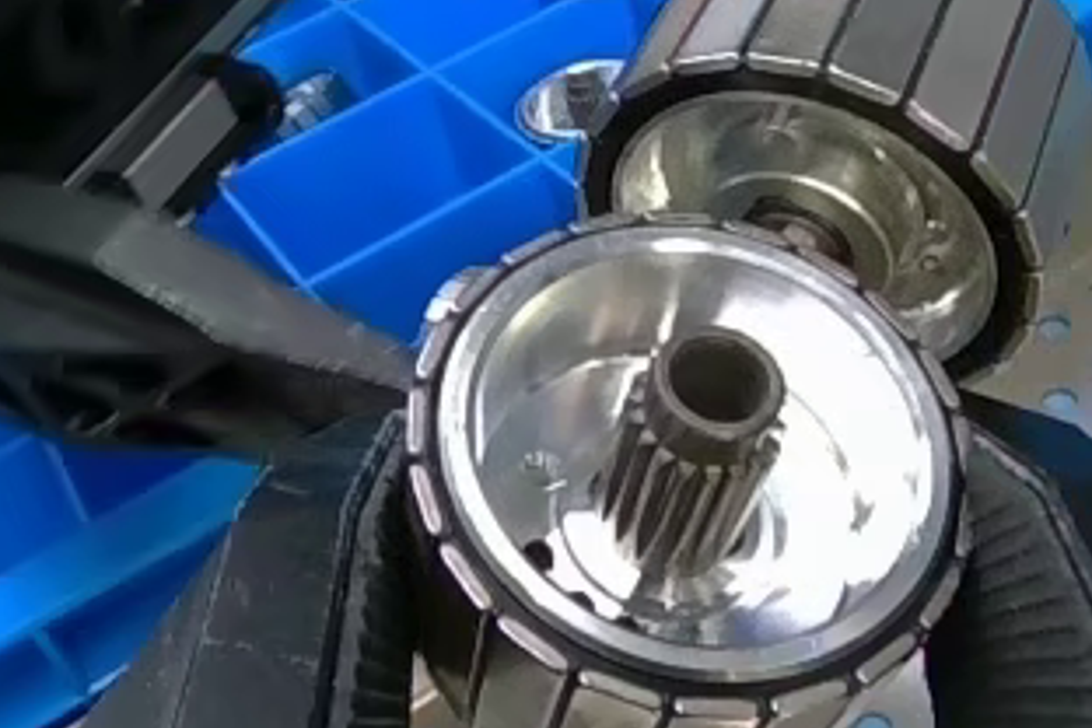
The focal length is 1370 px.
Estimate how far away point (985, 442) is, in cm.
9.0
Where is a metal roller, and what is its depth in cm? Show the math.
Location: (855, 78)
Edge pixels: (661, 15), (1074, 198)
Apparent span = √((1074 − 661)² + (198 − 15)²) = 452 px
Real span ≈ 3.6 cm
Distance from the camera = focal length × real span / apparent span = 1370 × 3.6 / 452 = 10.9 cm
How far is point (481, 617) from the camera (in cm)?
7.9
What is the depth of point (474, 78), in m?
0.319
